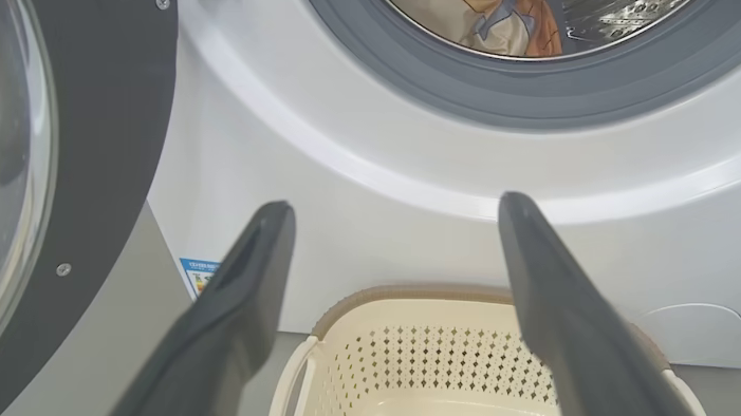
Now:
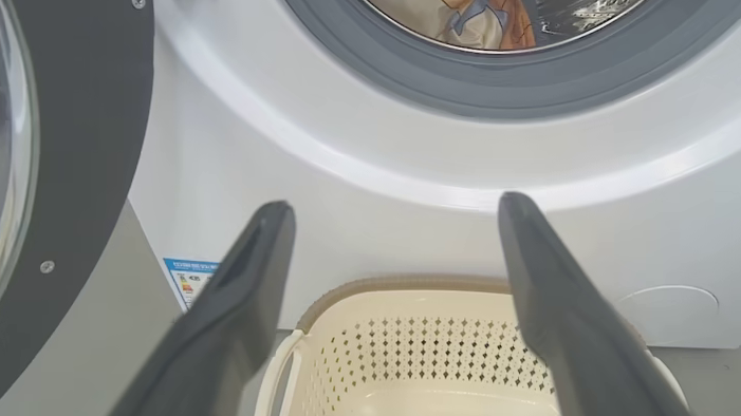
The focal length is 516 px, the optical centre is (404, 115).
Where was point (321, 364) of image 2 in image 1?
[335, 371]
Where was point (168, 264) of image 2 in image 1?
[184, 265]
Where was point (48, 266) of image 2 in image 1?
[64, 269]
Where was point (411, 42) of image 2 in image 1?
[436, 47]
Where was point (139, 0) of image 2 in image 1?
[163, 1]
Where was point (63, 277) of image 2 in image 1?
[80, 280]
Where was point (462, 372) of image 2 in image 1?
[476, 382]
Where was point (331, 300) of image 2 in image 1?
[346, 307]
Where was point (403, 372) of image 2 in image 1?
[416, 380]
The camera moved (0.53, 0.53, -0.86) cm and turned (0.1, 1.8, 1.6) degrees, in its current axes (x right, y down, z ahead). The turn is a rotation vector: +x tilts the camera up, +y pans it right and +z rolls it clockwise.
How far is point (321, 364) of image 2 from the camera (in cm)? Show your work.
In image 1: (335, 371)
Lens distortion: small
Corrected for the turn = (335, 371) rotated by (-0.1, -1.8, -1.6) degrees = (326, 375)
Parallax in y = 375 - 364 = 11 px
Pixels from centre = 375 - 115 = 260 px
Depth = (focal length * move down - pixels from centre * move ahead) / parallax = (516 * 0.53 - 260 * (-0.86)) / 11 = (273.48 - (-223.6)) / 11 = 497.08 / 11 = 45.2 cm
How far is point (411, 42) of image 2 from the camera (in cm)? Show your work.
In image 1: (436, 47)
Lens distortion: small
Corrected for the turn = (436, 47) rotated by (-0.1, -1.8, -1.6) degrees = (418, 47)
Parallax in x = 418 - 411 = 7 px, too small to triangulate
Depth: about 40.0 cm
